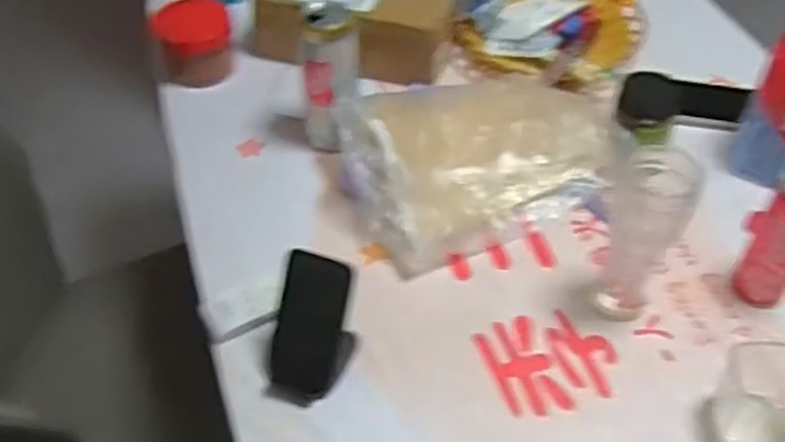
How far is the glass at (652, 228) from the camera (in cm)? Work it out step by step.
Edges: (670, 143), (611, 317)
Real size ~ 17.4 cm
Size in pixels = sqrt((670 - 611)**2 + (317 - 143)**2) = 184 px
Focal length ~ 810 px
Depth = focal length * real size / size in pixels = 810 * 17.4 / 184 = 76.6 cm
